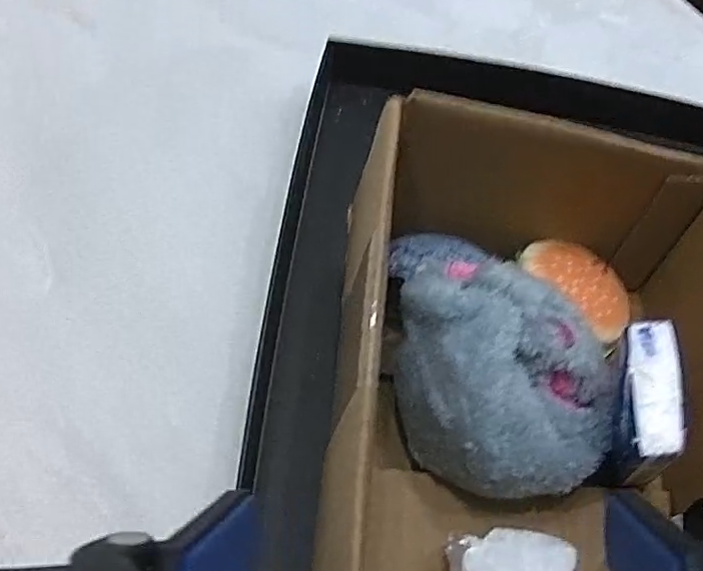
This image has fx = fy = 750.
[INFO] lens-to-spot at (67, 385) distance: 30.5 cm
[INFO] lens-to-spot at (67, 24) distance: 45.2 cm
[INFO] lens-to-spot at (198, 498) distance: 28.1 cm
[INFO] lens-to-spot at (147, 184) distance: 37.6 cm
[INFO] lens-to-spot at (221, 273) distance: 34.6 cm
